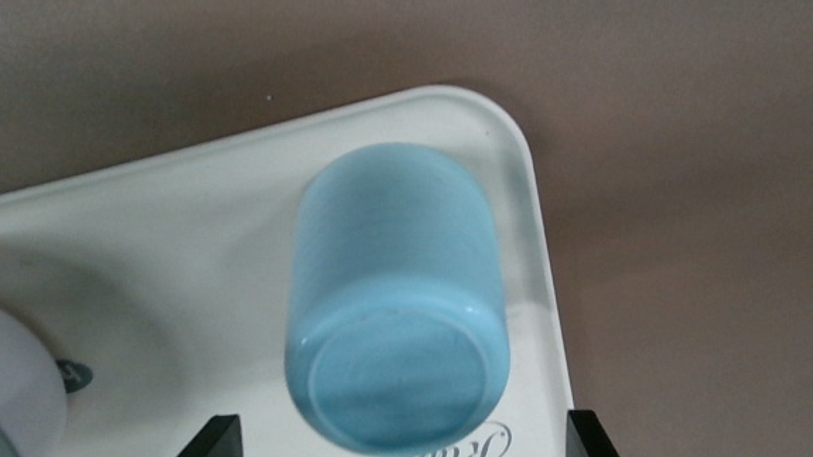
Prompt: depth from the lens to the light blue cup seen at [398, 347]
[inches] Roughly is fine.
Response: About 5 inches.

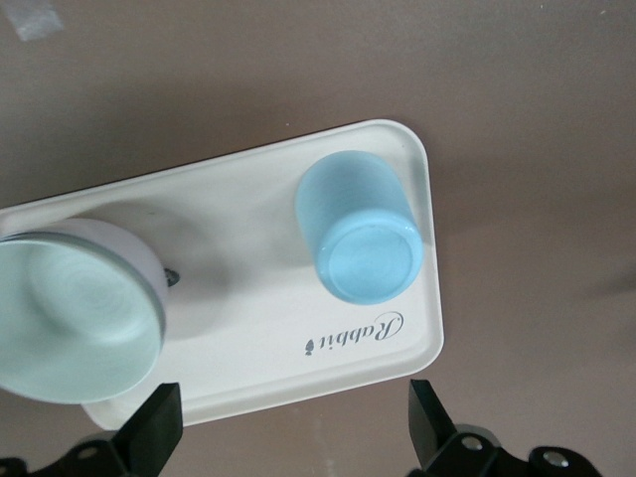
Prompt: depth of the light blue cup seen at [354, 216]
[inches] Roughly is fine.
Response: About 7 inches.

